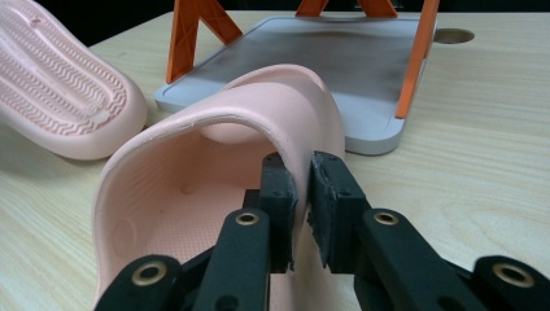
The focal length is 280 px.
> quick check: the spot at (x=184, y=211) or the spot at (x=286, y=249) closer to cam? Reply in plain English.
Looking at the spot at (x=184, y=211) and the spot at (x=286, y=249), the camera sits closer to the spot at (x=286, y=249).
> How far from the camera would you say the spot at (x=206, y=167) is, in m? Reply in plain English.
The range from the camera to the spot at (x=206, y=167) is 0.154 metres.
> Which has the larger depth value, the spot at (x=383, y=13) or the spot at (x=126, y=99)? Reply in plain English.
In this photo, of the spot at (x=383, y=13) and the spot at (x=126, y=99), the more distant one is the spot at (x=383, y=13).
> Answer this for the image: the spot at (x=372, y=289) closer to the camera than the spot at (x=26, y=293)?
yes
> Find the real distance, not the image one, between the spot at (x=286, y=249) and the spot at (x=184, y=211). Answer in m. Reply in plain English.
The estimated distance from the spot at (x=184, y=211) to the spot at (x=286, y=249) is 0.073 metres.
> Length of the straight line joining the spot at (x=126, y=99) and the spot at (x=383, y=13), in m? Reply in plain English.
The 3D distance between the spot at (x=126, y=99) and the spot at (x=383, y=13) comes to 0.322 metres.
